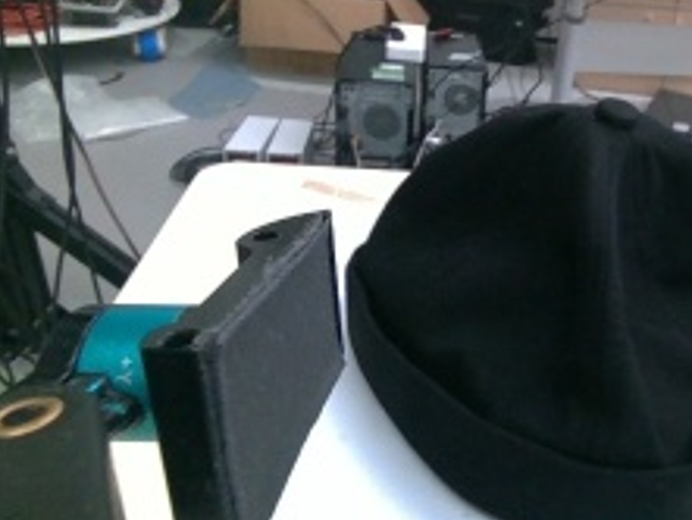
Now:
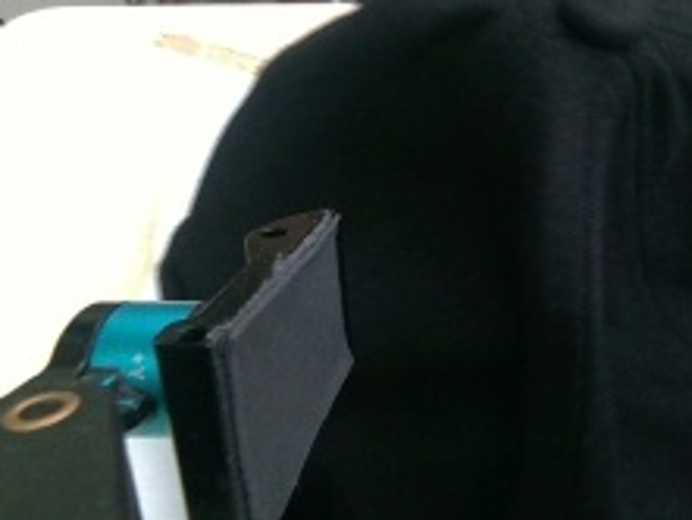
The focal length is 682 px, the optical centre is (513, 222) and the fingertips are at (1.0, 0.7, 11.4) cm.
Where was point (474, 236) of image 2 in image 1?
[547, 230]
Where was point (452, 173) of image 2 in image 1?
[536, 196]
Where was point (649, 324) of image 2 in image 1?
[645, 301]
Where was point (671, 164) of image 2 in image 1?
[653, 199]
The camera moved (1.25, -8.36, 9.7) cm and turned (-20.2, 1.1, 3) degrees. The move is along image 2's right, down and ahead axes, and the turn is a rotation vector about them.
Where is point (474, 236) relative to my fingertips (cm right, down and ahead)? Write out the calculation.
In image 1: (547, 230)
Lens distortion: small
Without the rotation = (547, 230) rotated by (20.2, -1.1, -3) degrees = (529, -21)
Disparity in y = -21 - 236 = -257 px
Pixels from centre = -21 - 222 = -243 px
Depth = (focal length × move down - pixels from centre × move ahead) / disparity = (682 × (-8.36) - (-243) × 9.7) / (-257) = (-5701.52 - (-2357.1)) / (-257) = -3344.42 / (-257) = 13.0 cm
Right of the camera = (x - centre x) × depth / focal length = (474 - 513) × 13.0 / 682 = -0.7 cm
Down from the camera = (y - centre y) × depth / focal length = (236 - 222) × 13.0 / 682 = 0.3 cm
From the fingertips = (right, down, depth) - fingertips = (-0.7, 0.3, 13.0) - (1.0, 0.7, 11.4) = (-1.7, -0.4, 1.6) cm
Would closing now pinch that exact spot? no
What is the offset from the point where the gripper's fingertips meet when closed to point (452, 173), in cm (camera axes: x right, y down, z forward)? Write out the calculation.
In image 1: (536, 196)
Lens distortion: small
Without the rotation = (536, 196) rotated by (20.2, -1.1, -3) degrees = (516, -60)
Disparity in y = -60 - 173 = -233 px
Pixels from centre = -60 - 222 = -282 px
Depth = (focal length × move down - pixels from centre × move ahead) / disparity = (682 × (-8.36) - (-282) × 9.7) / (-233) = (-5701.52 - (-2735.4)) / (-233) = -2966.12 / (-233) = 12.7 cm
Right of the camera = (x - centre x) × depth / focal length = (452 - 513) × 12.7 / 682 = -1.1 cm
Down from the camera = (y - centre y) × depth / focal length = (173 - 222) × 12.7 / 682 = -0.9 cm
From the fingertips = (right, down, depth) - fingertips = (-1.1, -0.9, 12.7) - (1.0, 0.7, 11.4) = (-2.1, -1.6, 1.3) cm
Would closing now pinch that exact spot? no
